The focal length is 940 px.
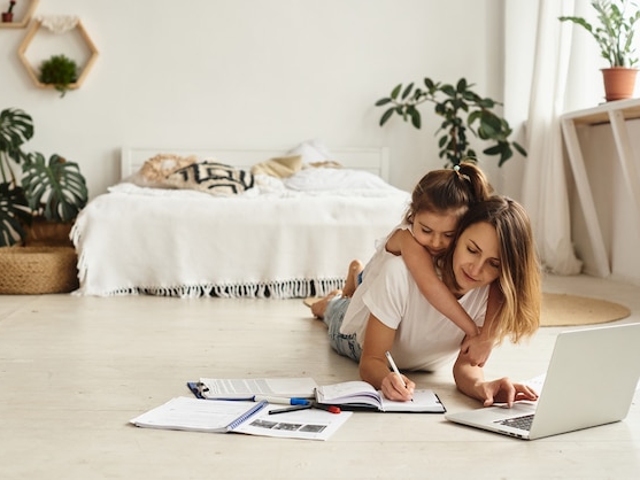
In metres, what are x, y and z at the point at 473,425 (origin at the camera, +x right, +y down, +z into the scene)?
(0.35, 0.42, 2.14)

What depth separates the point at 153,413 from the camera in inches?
85.7

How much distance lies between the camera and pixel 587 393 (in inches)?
82.4

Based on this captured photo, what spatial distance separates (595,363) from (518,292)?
1.09ft

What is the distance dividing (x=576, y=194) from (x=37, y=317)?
10.8 feet

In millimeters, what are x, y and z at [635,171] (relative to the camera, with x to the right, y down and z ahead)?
(1488, -322, 4449)

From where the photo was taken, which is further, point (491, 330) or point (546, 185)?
point (546, 185)

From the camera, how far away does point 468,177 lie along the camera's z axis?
2438 millimetres

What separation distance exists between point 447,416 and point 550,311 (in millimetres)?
1797

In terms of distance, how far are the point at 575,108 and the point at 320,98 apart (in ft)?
5.07

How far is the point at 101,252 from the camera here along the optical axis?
14.1 ft

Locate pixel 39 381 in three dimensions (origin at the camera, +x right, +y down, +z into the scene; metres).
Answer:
(-0.75, 0.38, 2.51)

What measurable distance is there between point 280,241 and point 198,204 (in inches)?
17.4

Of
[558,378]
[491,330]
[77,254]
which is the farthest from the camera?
[77,254]

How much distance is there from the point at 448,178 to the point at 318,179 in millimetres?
2720

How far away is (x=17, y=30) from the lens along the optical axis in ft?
18.7

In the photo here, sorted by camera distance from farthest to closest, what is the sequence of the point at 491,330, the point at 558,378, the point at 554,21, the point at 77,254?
the point at 554,21 > the point at 77,254 > the point at 491,330 > the point at 558,378

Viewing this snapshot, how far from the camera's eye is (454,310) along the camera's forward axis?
2.42 metres

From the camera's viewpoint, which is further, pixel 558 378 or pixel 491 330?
pixel 491 330

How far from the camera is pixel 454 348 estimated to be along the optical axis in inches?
101

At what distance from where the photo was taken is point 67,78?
5.63 metres

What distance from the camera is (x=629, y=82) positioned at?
4.68 metres
